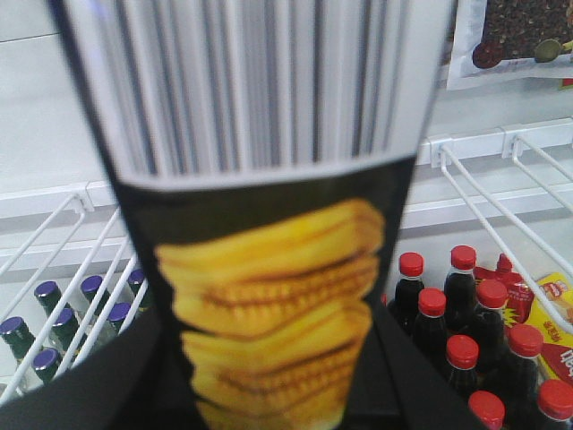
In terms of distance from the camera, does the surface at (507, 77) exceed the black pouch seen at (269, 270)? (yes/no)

Yes

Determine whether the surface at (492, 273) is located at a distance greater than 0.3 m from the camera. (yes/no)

Yes

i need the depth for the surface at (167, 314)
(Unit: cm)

Maybe 6.6 cm.

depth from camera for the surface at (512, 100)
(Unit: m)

I'd say 0.525 m.

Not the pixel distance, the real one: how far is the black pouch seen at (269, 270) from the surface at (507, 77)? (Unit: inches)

My estimate is 17.7 in.

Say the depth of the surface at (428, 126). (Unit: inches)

The depth is 20.8 in.

